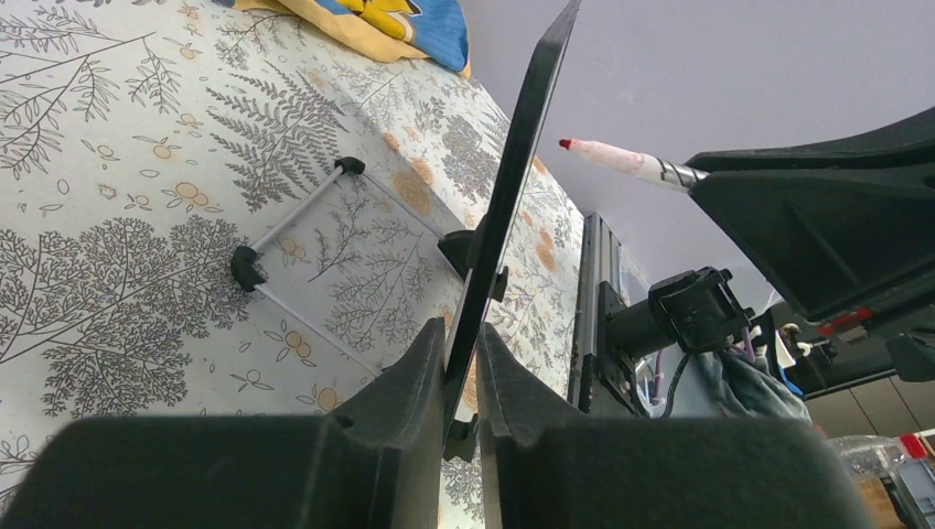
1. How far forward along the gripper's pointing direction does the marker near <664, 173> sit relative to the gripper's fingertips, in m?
0.063
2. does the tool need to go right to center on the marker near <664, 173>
yep
